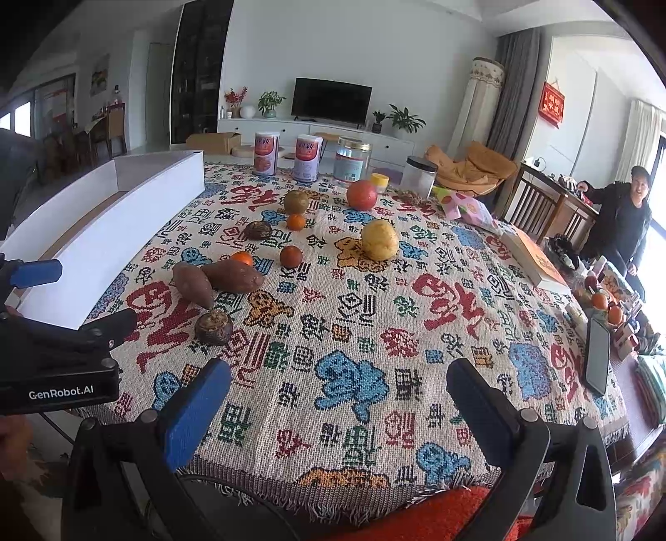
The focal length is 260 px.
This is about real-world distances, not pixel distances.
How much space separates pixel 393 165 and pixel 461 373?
298.5 cm

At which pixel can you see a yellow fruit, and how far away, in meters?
(379, 240), 0.358 meters

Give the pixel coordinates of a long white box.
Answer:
(104,237)

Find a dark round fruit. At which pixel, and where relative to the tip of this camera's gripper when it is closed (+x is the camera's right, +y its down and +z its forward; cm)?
(213, 328), offset (-12.3, 0.5, 10.3)

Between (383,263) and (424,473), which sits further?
(383,263)

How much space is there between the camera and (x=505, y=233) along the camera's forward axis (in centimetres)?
57.3

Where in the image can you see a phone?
(597, 356)

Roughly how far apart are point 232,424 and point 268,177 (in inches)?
23.50

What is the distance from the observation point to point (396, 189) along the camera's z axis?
2.295 ft

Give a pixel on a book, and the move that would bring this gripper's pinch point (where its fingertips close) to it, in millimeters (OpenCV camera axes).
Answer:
[537,260], offset (467, -95, 333)

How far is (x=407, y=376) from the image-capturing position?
252 millimetres

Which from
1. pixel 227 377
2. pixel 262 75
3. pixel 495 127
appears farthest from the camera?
pixel 262 75

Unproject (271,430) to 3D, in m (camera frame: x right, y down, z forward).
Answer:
(-0.056, 0.123, 0.190)

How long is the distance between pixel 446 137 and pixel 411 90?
2.306ft

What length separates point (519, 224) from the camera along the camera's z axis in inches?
72.95

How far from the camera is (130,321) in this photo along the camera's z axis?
11.8 centimetres

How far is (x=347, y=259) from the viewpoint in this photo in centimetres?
39.0

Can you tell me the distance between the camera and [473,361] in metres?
0.278

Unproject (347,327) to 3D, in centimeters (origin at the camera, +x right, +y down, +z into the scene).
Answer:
(1.2, 4.8, 29.1)

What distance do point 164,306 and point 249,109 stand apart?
3.091 meters

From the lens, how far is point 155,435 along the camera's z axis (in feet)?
0.173

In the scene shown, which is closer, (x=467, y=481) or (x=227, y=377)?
(x=227, y=377)

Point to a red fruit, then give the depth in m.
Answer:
[361, 194], 0.492 m
